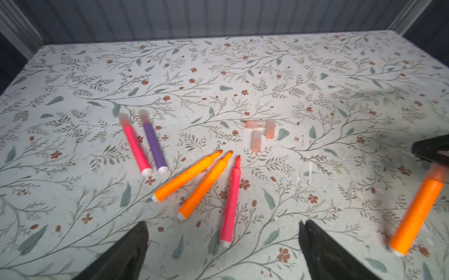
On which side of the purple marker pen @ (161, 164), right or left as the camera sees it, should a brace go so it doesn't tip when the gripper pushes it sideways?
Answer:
Left
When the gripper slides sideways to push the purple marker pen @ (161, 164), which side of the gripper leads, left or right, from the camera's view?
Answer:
Left
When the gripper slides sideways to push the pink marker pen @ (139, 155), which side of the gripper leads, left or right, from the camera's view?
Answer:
Left
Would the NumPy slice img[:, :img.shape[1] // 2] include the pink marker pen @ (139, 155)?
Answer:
Yes
